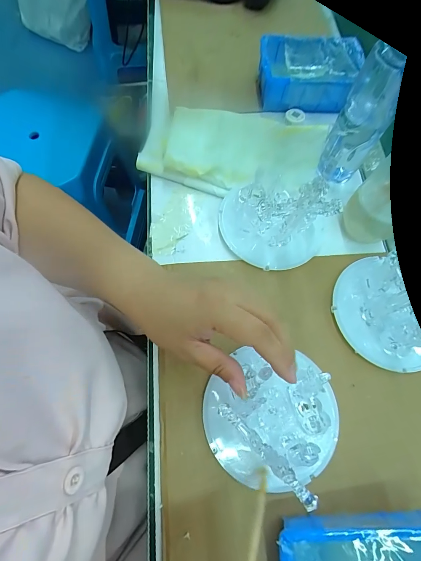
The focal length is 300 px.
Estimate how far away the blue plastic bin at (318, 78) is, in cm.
43.1
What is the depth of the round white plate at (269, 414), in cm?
27.9
